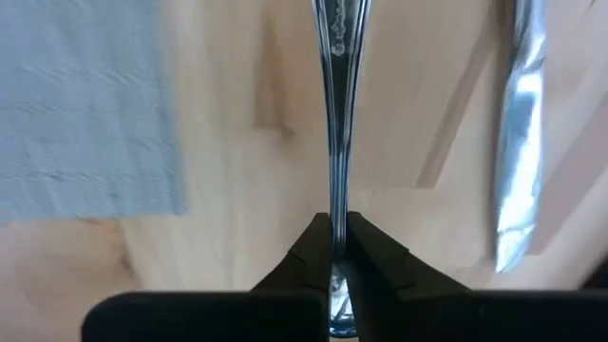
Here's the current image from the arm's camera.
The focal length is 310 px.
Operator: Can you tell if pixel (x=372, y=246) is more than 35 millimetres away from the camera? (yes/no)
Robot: yes
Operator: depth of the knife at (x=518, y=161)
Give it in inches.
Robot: Its depth is about 5.2 inches.
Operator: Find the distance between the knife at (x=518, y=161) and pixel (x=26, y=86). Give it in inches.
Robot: About 7.1 inches apart.
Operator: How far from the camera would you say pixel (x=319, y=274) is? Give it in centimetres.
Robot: Roughly 6.3 centimetres from the viewpoint.
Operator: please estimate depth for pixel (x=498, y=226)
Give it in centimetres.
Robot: Pixel (x=498, y=226) sits about 15.2 centimetres away.
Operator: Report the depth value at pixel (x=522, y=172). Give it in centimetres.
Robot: Estimated at 13.6 centimetres.
